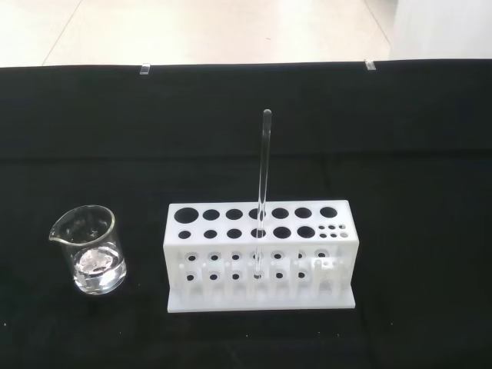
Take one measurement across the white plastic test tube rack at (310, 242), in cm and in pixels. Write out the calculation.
True size ≈ 22.7 cm
Edge pixels: (165, 258), (356, 253)
Size in pixels = √((356 − 165)² + (258 − 253)²) = 191 px
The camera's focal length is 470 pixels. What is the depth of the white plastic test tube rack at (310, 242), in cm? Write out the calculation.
Distance from the camera = focal length × true size / size in pixels = 470 × 22.7 / 191 = 55.9 cm
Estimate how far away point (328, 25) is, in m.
2.961
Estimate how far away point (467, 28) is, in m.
1.270
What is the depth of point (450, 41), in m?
1.358
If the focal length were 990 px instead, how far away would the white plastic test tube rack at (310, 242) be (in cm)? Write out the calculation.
Distance from the camera = focal length × true size / size in pixels = 990 × 22.7 / 191 = 117.7 cm
